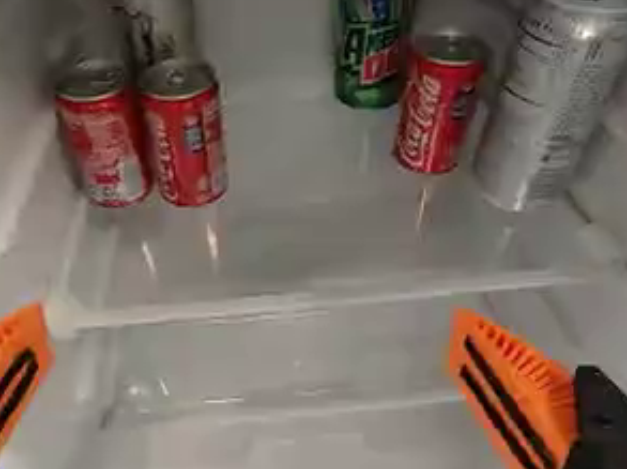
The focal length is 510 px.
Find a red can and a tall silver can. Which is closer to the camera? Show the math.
Red can: at (439, 103), depth ≈ 37.5 cm
Tall silver can: at (559, 93), depth ≈ 31.4 cm
Compare the depths: 31.4 < 37.5
Answer: tall silver can
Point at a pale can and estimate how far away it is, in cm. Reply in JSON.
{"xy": [157, 9], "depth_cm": 37.6}
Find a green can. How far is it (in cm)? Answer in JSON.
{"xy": [375, 35], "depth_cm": 43.8}
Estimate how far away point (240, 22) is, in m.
0.482
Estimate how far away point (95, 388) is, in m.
0.436
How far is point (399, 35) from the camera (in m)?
0.440
